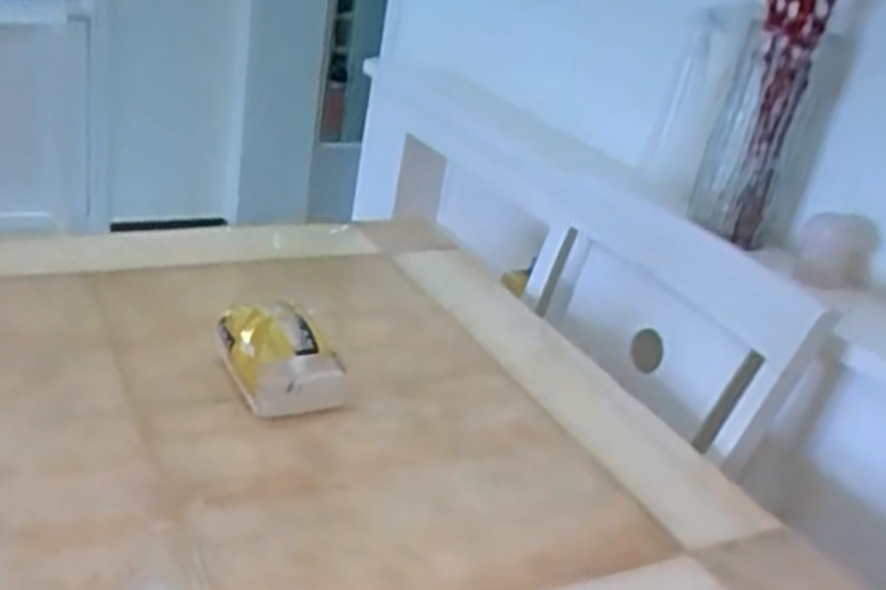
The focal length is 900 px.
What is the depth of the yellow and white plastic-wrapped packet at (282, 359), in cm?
91.5
